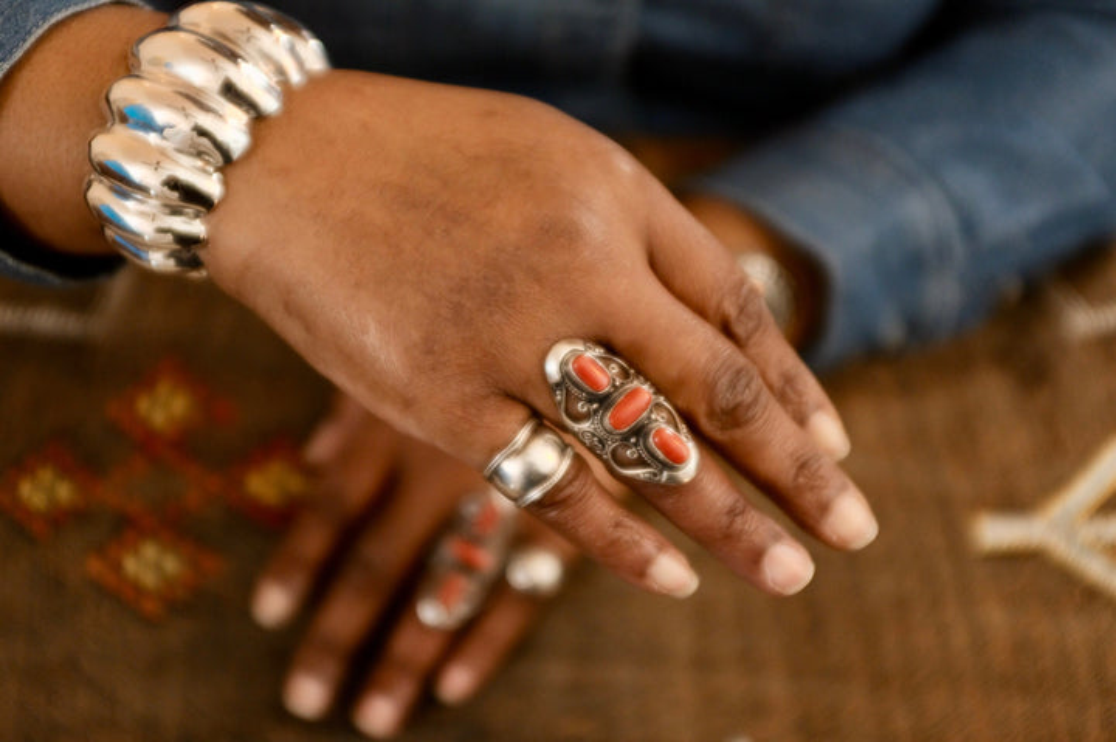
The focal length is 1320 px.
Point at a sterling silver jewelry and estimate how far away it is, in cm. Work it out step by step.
Position in the image: (619, 414)
Edge pixels: (551, 349), (688, 480)
Apparent size = √((688 − 551)² + (480 − 349)²) = 190 px
Real size ≈ 4.3 cm
Depth = focal length × real size ÷ apparent size = 1320 × 4.3 ÷ 190 = 29.9 cm
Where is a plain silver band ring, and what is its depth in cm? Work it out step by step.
Position in the image: (530, 463)
Edge pixels: (501, 493), (560, 436)
Apparent size = √((560 − 501)² + (493 − 436)²) = 82 px
Real size ≈ 1.9 cm
Depth = focal length × real size ÷ apparent size = 1320 × 1.9 ÷ 82 = 30.6 cm
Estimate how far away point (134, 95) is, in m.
0.294
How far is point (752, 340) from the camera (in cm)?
32.4
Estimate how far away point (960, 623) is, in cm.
38.8
